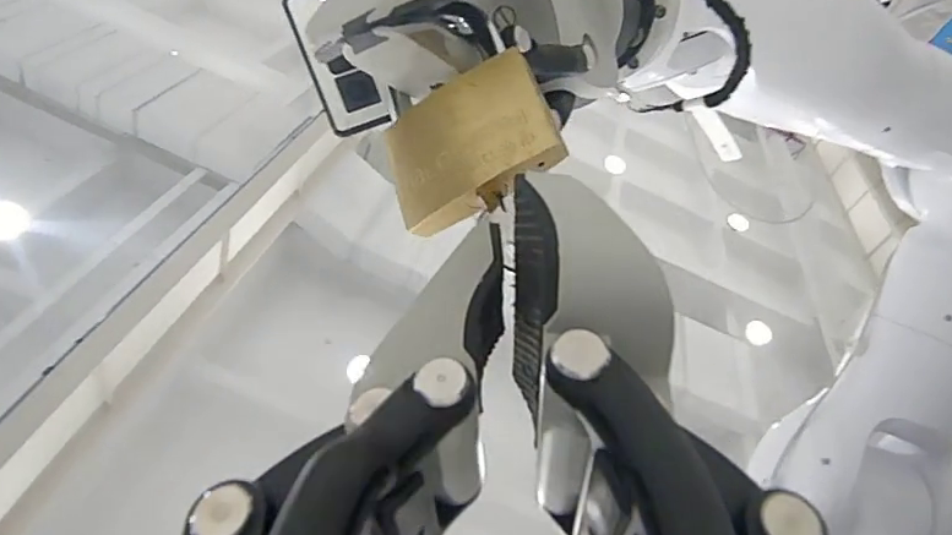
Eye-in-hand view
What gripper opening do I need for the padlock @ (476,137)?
4.5 centimetres
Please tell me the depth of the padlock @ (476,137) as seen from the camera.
14.7 centimetres
